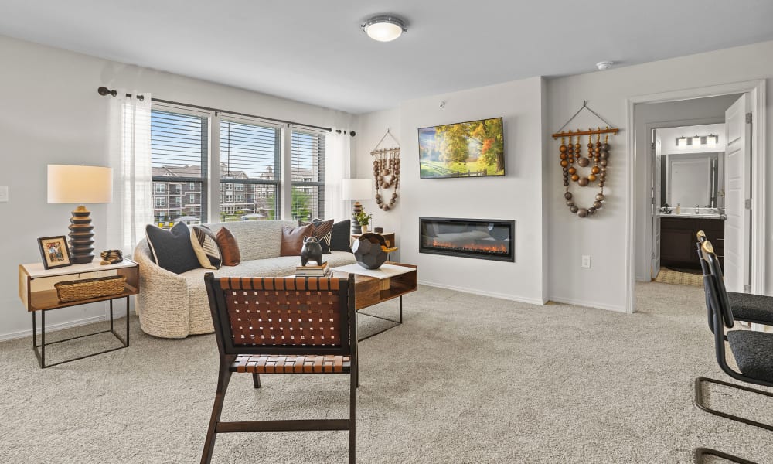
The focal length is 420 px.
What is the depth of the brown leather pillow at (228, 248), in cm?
403.1
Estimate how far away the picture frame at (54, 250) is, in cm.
302.0
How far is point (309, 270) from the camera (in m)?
2.930
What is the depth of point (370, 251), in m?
3.408
